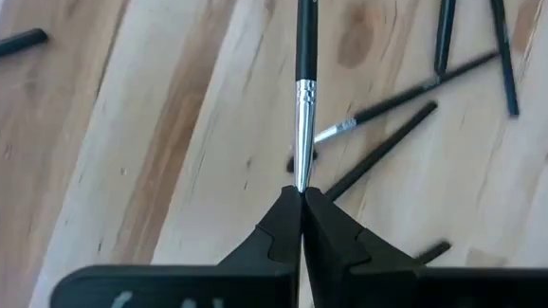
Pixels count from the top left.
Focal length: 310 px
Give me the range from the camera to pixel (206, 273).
3.4 centimeters
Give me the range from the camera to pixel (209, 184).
15.1 centimeters
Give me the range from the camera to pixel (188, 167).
14.8 centimeters
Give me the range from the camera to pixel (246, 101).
15.1 centimeters
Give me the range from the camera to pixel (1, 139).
12.9 centimeters
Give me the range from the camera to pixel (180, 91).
14.4 centimeters
